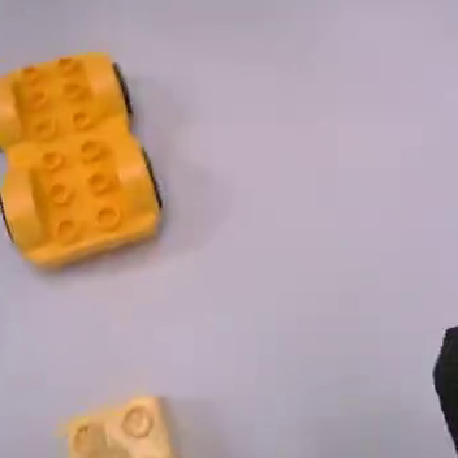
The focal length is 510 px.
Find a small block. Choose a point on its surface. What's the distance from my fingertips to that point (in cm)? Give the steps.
Where the fingertips would meet: pixel (197, 359), depth ≈ 9.5 cm
Small block: pixel (122, 439), depth ≈ 15.9 cm
Ahead = object depth - fingertip depth = 15.9 - 9.5 = 6.4 cm
Right of the fingertips ≈ -2.3 cm
Down from the fingertips ≈ 4.9 cm
Total distance = sqrt(ahead^2 + right^2 + down^2) = sqrt(6.4^2 + (-2.3)^2 + 4.9^2) = 8.4 cm
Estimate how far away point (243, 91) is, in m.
0.251
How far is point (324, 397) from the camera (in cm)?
18.3
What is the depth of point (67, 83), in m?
0.221
